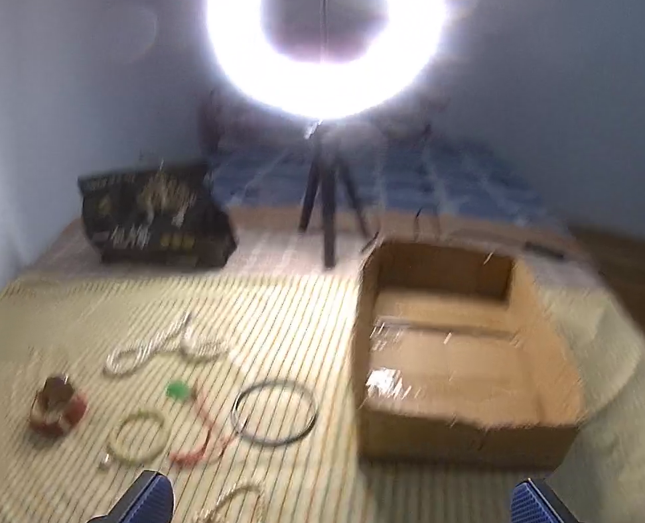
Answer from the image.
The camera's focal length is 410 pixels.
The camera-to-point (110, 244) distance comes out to 56.7 cm.
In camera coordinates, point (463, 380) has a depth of 33.8 cm.
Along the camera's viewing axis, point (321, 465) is 27.0 cm out.
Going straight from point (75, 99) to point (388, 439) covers 86.7 cm.
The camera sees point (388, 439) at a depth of 24.7 cm.
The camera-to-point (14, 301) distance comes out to 49.5 cm.
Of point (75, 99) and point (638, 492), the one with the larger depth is point (75, 99).
